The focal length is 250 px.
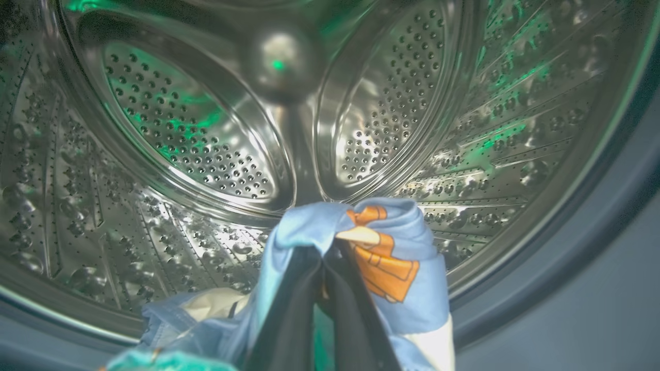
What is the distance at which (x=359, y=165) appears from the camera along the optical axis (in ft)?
1.226

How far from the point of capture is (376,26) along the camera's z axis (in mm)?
285
